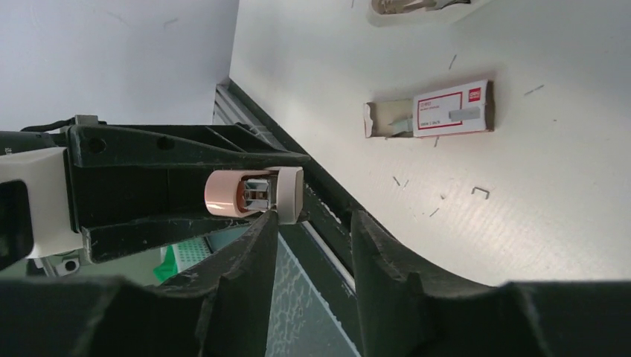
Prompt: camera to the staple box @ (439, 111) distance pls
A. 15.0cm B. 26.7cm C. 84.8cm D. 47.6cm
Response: B.

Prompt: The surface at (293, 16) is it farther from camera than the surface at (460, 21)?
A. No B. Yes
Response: B.

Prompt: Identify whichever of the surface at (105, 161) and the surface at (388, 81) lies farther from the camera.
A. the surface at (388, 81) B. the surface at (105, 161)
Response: A.

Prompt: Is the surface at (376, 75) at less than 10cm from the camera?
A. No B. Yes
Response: A.

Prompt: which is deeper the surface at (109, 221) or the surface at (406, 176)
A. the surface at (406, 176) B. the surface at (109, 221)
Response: A.

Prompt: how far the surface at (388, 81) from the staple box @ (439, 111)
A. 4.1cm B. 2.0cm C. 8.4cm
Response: C.

